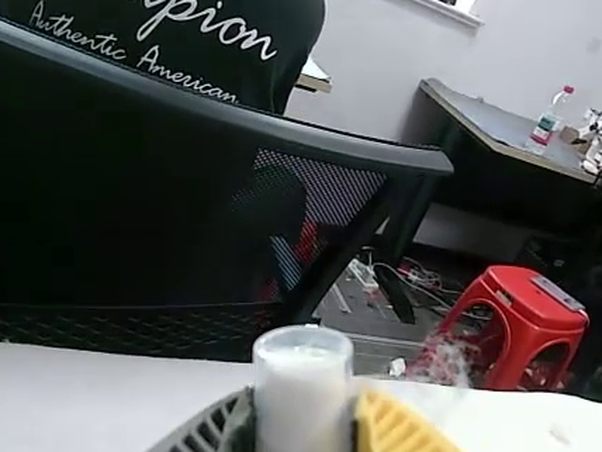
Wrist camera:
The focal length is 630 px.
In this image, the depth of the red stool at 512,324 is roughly 61 inches.
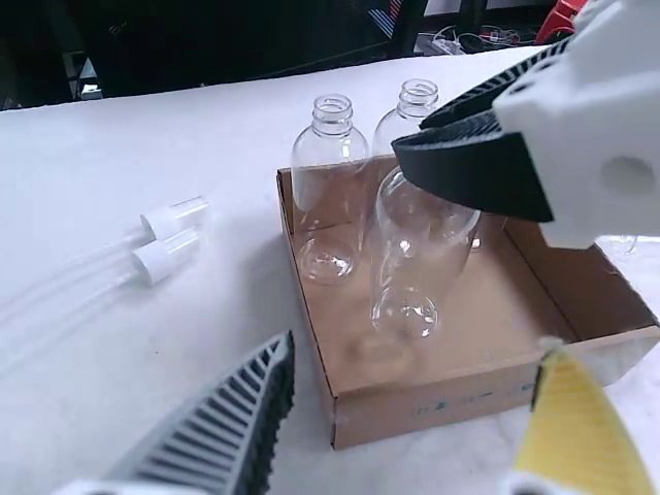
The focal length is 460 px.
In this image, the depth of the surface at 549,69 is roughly 4 inches.
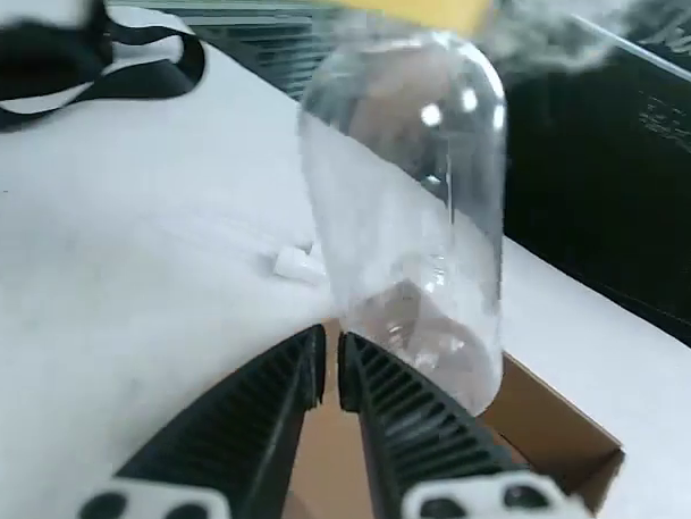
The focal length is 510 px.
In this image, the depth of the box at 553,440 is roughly 12 inches.
